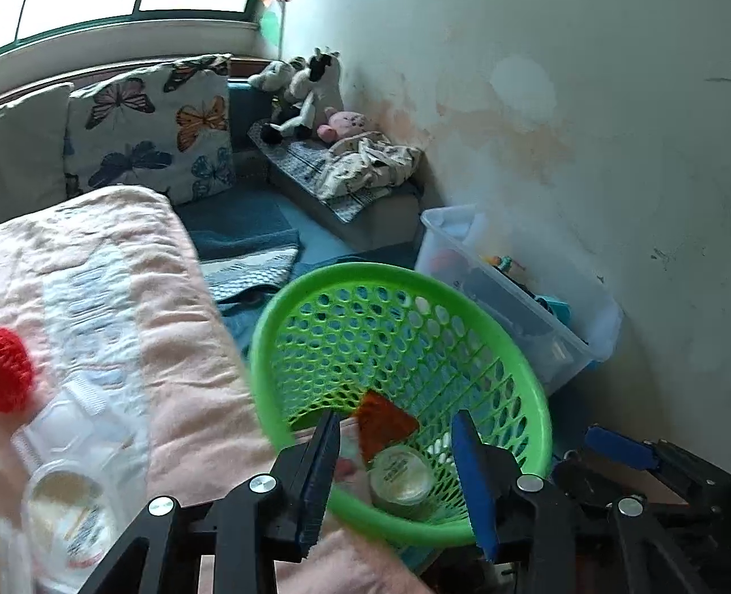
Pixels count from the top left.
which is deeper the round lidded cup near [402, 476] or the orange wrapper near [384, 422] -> The orange wrapper.
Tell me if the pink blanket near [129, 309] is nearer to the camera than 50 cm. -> Yes.
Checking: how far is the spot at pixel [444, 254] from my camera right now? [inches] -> 25.9 in.
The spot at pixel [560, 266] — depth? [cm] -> 76.7 cm.
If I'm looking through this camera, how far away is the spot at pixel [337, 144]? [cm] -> 97.9 cm.
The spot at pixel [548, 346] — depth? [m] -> 0.546 m.
